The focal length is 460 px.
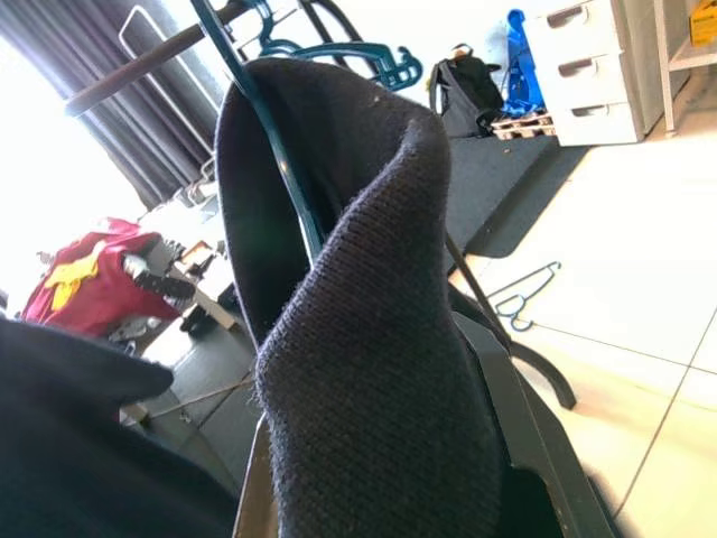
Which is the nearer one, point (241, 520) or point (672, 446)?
point (241, 520)

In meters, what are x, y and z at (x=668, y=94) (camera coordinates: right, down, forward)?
(1.049, -0.573, 1.534)

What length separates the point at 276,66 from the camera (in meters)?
0.114

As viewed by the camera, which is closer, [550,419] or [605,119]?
[550,419]

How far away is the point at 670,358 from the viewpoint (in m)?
0.937

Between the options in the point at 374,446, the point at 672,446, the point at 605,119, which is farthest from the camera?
the point at 605,119

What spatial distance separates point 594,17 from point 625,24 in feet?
0.305

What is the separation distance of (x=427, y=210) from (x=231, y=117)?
97mm

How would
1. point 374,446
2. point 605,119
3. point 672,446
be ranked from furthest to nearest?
point 605,119 → point 672,446 → point 374,446

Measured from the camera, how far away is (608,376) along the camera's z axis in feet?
3.192

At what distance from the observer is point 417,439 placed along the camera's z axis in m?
0.057

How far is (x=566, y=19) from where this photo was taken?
147.6 centimetres

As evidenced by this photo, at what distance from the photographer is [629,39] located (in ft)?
4.626

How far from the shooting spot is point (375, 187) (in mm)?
64

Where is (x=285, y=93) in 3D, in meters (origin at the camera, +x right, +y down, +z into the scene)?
(-0.019, -0.043, 0.115)

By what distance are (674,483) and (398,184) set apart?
98.8 cm

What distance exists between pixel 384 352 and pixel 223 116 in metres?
0.119

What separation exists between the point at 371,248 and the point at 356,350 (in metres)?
0.014

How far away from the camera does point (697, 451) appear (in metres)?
0.803

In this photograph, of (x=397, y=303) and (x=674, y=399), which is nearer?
(x=397, y=303)

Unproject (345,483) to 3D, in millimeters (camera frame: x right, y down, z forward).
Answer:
(-2, 27, 57)

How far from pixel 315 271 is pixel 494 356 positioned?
0.111ft

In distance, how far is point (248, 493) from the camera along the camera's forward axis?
0.064 m
